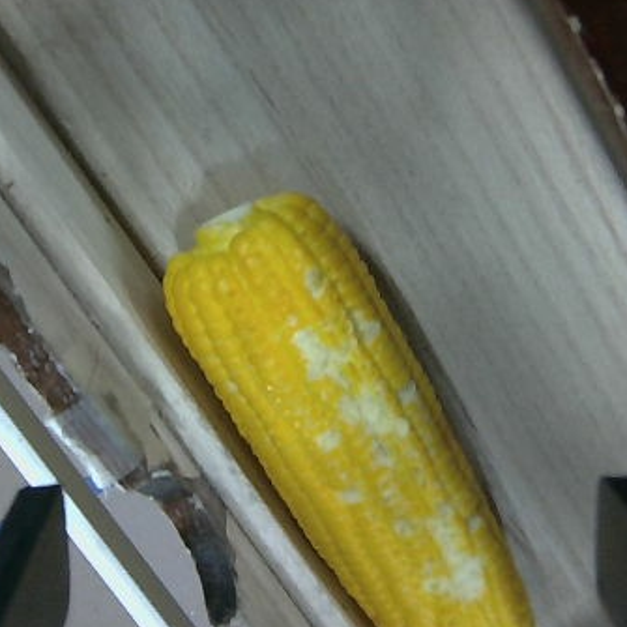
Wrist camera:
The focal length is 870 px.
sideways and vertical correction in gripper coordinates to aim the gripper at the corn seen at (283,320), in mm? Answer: left by 7 / up by 21
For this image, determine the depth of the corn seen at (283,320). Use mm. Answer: 206
